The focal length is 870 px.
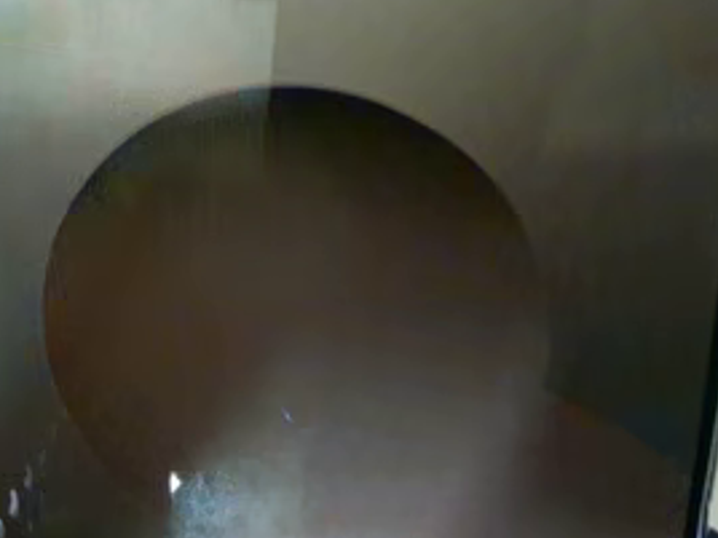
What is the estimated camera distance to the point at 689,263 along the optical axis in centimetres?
8.0

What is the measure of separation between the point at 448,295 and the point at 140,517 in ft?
0.127

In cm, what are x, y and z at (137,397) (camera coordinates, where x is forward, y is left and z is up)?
(8.3, 2.1, -1.2)

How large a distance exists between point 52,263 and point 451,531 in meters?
0.048

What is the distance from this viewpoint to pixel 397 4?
72mm

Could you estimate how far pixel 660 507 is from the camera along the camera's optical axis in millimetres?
89

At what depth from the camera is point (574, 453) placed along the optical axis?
0.087 m

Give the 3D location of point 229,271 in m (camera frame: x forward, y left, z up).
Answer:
(0.079, 0.012, 0.000)

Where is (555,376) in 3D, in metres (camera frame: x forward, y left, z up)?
(0.084, -0.019, -0.010)

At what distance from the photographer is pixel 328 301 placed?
8.1 cm

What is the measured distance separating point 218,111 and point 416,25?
0.018 meters

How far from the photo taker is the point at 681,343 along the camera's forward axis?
82mm

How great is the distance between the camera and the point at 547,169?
7.7 centimetres

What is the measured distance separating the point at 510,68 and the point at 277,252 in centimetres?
2.6

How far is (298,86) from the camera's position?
74 millimetres

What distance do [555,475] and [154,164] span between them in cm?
5.0

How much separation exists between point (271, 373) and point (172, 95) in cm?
2.8

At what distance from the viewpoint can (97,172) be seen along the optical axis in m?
0.074
